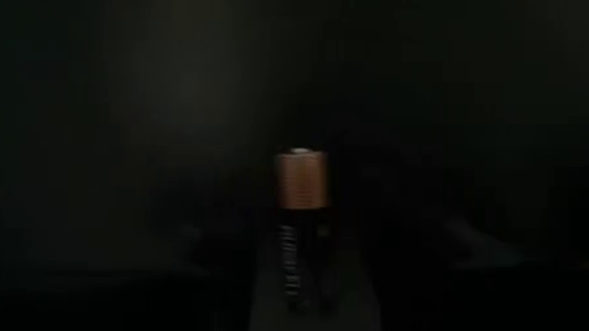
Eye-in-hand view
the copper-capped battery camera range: 128 mm
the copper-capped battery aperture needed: 14 mm
